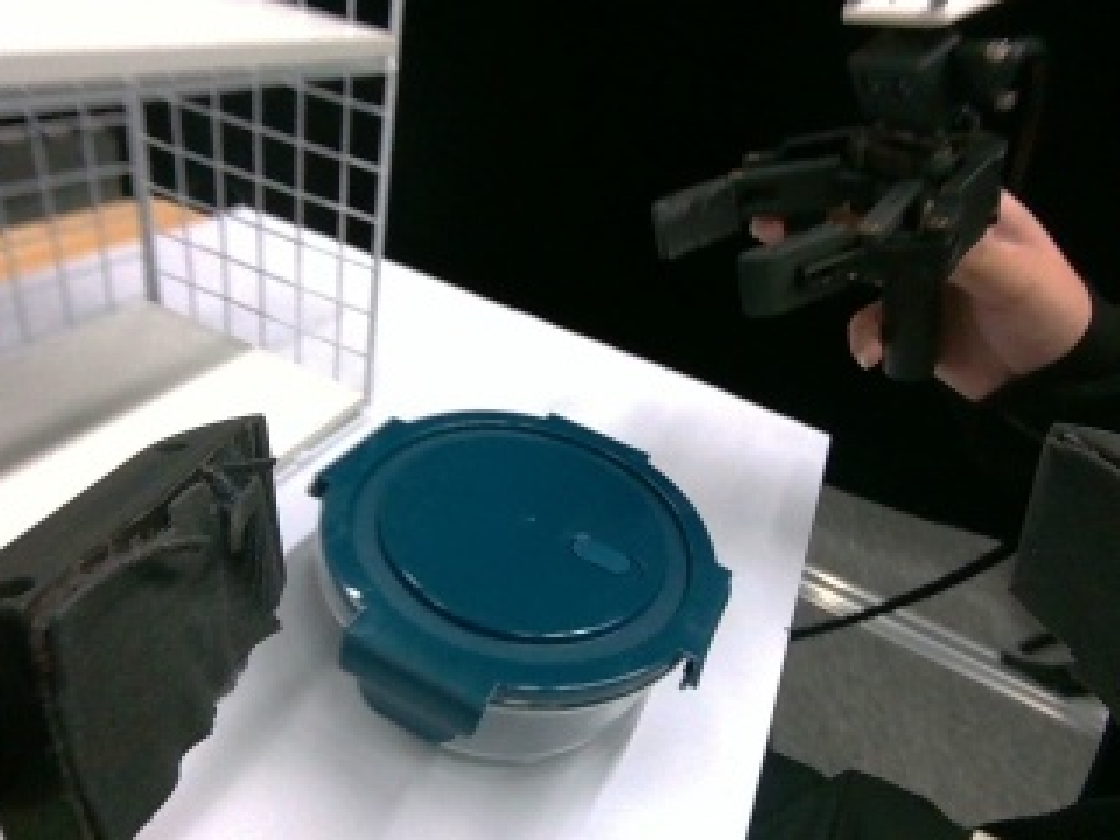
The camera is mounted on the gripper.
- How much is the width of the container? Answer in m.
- 0.139 metres.
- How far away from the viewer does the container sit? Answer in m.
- 0.261 metres.
